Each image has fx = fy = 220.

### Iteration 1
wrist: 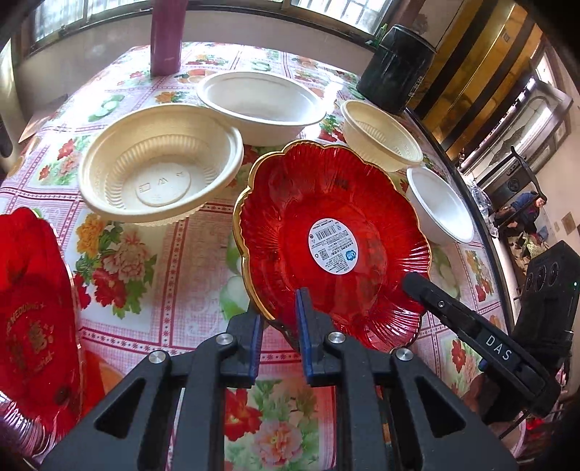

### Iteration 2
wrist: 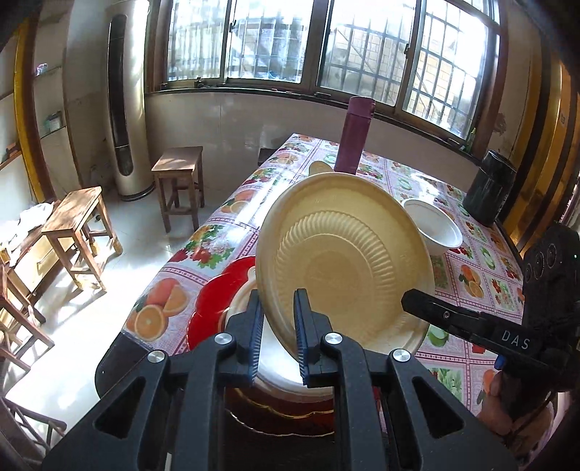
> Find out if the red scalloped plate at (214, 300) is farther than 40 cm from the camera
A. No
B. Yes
A
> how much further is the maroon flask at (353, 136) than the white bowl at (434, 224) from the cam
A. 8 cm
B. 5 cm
A
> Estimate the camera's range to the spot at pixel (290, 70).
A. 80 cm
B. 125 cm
B
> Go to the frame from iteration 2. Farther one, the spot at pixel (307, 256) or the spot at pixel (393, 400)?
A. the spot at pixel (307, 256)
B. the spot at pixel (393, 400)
A
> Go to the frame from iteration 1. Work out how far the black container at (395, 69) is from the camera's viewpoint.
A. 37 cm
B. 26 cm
A
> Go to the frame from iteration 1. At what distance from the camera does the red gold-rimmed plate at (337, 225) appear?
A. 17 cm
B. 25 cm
A
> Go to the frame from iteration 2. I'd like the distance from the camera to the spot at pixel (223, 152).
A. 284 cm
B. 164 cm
B
